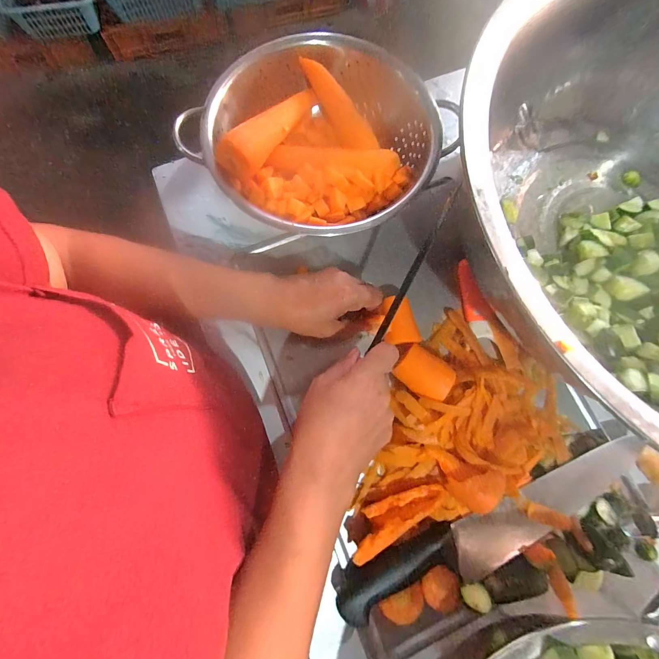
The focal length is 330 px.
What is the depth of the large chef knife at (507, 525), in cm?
33.3
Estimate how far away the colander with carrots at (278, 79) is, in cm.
40.4
